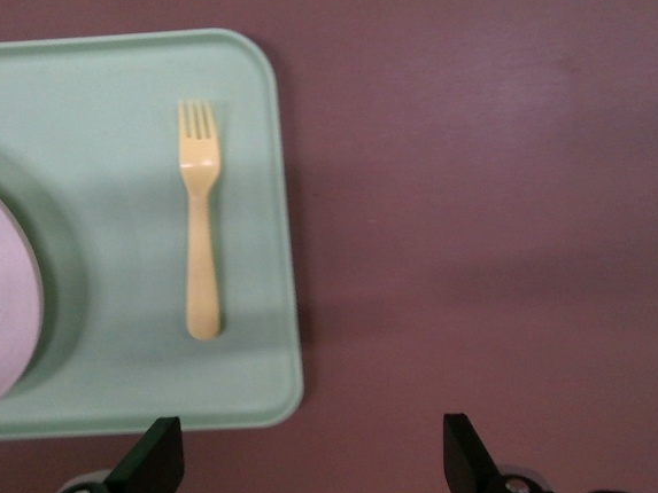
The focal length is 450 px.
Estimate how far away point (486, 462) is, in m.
0.116
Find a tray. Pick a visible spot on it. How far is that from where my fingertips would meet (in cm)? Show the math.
Where the fingertips would meet: pixel (313, 421), depth: about 16.4 cm
Tray: pixel (122, 373), depth: about 31.8 cm
Forward = object depth - fingertip depth = 31.8 - 16.4 = 15.4 cm
Right of the fingertips: about -14.8 cm
Down from the fingertips: about 2.2 cm
Distance = sqrt(forward^2 + right^2 + down^2) = sqrt(15.4^2 + (-14.8)^2 + 2.2^2) = 21.5 cm
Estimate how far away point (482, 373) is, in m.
0.316
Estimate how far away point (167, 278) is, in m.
0.299
